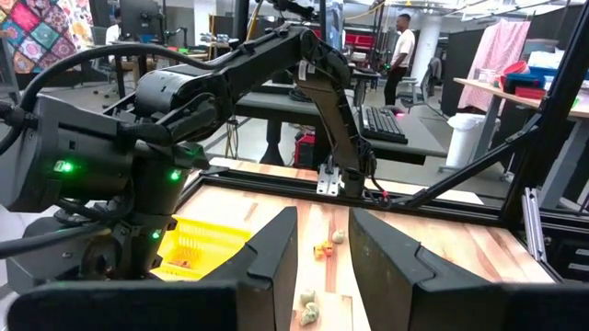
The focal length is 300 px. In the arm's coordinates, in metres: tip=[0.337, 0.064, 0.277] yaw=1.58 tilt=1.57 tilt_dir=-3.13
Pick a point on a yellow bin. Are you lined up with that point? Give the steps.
Yellow bin: pixel (207, 244)
Going straight down, the gripper lands: below the picture
Error right in the picture ~ -0.142 m
Error up in the picture ~ 0.328 m
Picture right, in the arm's axes = (cos(yaw), sin(yaw)) = (cos(1.58), sin(1.58)) = (-0.009, 1.000)
Picture up, in the arm's axes = (-sin(yaw), cos(yaw)) = (-1.000, -0.009)
Move = error right * picture right + error up * picture up = -0.142 * (-0.009, 1.000) + 0.328 * (-1.000, -0.009) = (-0.327, -0.145) m
New position = tip + move = (0.337, 0.064) + (-0.327, -0.145) = (0.010, -0.081) m
Length of the move = sqrt((-0.327)**2 + (-0.145)**2) = 0.358 m
Lined up (within 0.02 m)? 0.358 >= 0.02, so no
